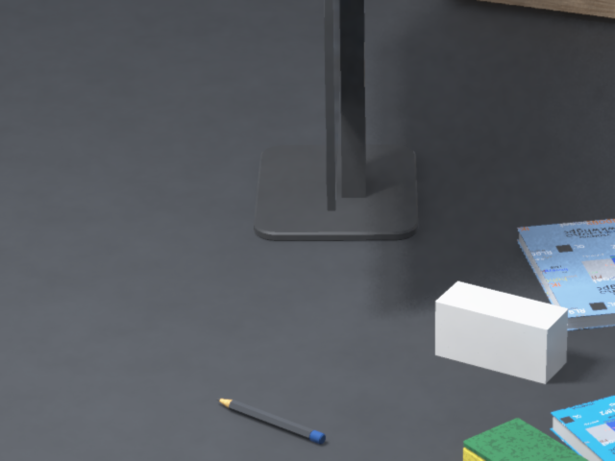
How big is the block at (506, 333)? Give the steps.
Physical span: about 12.4 cm
Opposite edges: (436, 316), (566, 348)
Span in pixels = sqrt((566 - 436)^2 + (348 - 316)^2) = 134 px
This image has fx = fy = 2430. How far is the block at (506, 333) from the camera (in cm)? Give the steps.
Depth = focal length * physical span / span in pixels = 2430 * 12.4 / 134 = 224.9 cm
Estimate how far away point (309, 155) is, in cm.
265.5
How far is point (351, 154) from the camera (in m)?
2.53
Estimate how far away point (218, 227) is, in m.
2.52
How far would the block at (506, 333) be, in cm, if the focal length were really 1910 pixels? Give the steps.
Depth = focal length * physical span / span in pixels = 1910 * 12.4 / 134 = 176.7 cm
